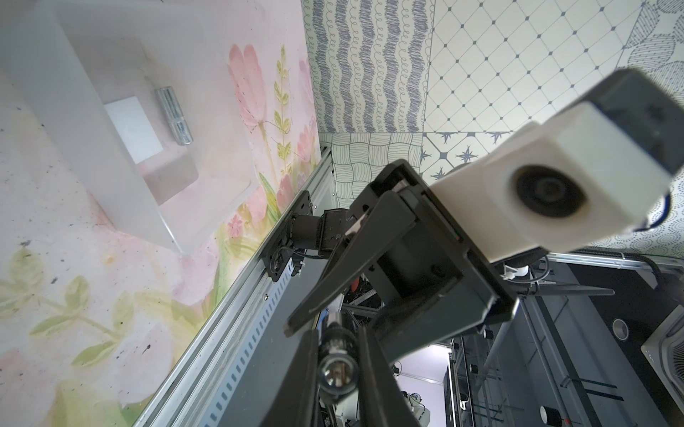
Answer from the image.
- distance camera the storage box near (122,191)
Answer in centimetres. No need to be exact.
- 16 cm
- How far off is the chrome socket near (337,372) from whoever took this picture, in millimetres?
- 72 mm
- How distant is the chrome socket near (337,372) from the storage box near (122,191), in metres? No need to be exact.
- 0.17 m
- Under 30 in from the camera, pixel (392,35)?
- Yes
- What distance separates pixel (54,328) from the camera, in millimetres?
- 164 mm
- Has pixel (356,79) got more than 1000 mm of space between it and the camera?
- No
